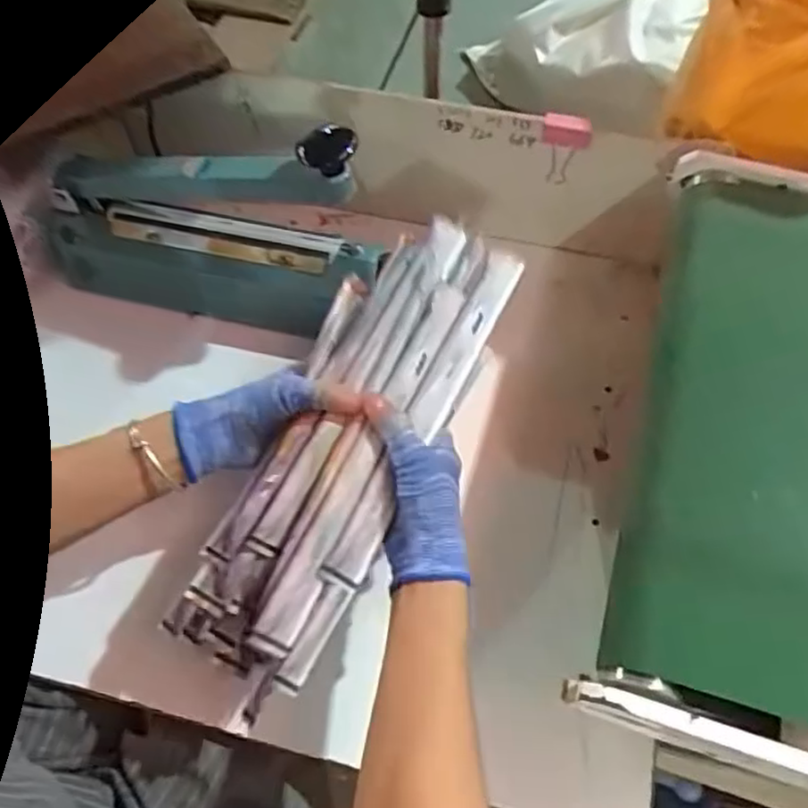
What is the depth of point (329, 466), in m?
0.45
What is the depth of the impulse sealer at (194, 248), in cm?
60.6
